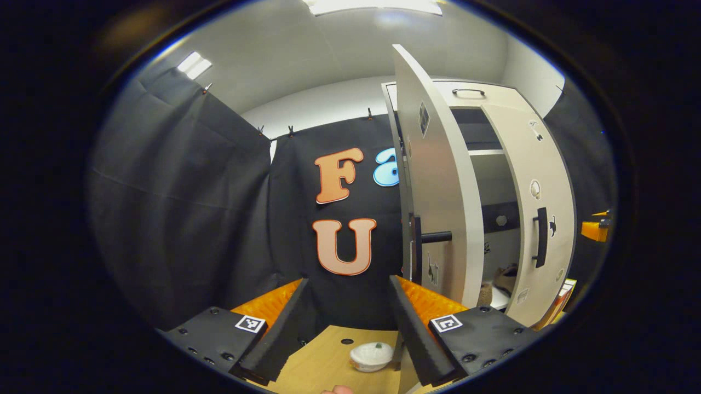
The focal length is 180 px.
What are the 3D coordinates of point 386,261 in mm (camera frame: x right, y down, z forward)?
(160, 318, 722)

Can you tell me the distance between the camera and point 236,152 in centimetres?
67.2

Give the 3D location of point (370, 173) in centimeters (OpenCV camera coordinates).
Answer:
(9.4, -13.4, 81.2)

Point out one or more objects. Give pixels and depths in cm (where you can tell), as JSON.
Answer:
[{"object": "white bowl-like container", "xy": [371, 357]}, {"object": "shoe cabinet", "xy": [495, 164], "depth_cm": 37.0}, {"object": "brownish shoe", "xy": [506, 278]}, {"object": "wooden table", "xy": [323, 355]}, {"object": "pale bottom shelf", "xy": [499, 298]}]

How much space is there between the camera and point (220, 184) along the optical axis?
569 millimetres

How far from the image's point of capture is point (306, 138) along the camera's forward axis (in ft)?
3.12

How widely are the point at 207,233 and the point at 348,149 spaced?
776 millimetres

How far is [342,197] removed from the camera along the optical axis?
0.82 metres

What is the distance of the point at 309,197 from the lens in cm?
86.3

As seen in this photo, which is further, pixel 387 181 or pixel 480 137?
pixel 387 181

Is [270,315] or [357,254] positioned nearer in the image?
[270,315]

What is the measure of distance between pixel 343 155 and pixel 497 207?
756 mm

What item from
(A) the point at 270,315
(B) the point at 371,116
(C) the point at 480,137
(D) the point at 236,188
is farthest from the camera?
(B) the point at 371,116

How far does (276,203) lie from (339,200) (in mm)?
331

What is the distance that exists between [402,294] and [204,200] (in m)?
0.69

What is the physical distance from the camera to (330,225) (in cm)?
80.5

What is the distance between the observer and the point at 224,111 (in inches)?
21.60

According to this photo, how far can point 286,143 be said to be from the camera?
963 millimetres
